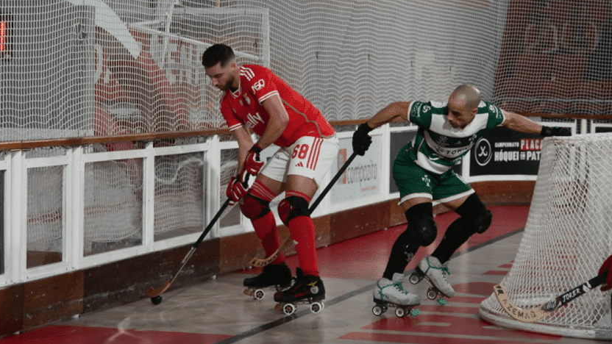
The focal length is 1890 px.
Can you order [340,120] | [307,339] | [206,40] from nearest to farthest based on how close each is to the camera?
[307,339] → [206,40] → [340,120]

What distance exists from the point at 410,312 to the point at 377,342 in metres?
1.34

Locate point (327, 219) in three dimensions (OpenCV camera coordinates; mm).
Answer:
(201, 440, 17500)

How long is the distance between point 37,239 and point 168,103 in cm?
293

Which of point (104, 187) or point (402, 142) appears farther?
point (402, 142)

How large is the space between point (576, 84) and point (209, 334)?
16033 mm

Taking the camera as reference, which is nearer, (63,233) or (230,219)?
(63,233)

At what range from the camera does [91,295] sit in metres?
11.7

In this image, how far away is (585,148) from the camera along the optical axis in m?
11.2

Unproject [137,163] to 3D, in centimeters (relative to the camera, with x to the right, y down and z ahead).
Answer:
(-114, -6, 1274)

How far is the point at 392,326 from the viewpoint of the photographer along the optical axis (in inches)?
430

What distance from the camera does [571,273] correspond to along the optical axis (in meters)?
10.9

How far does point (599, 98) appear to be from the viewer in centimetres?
2520

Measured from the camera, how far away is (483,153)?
2466 centimetres

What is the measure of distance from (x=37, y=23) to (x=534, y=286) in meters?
3.34

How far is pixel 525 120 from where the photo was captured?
37.4 feet

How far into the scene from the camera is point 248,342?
396 inches

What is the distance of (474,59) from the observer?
24.3m

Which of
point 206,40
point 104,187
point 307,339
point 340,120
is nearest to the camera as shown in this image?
point 307,339

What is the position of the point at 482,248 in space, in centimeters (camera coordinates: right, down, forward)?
(160, 69, 1715)

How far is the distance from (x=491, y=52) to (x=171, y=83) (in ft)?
39.2

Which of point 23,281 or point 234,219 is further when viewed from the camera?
point 234,219

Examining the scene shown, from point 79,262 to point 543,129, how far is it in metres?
2.93
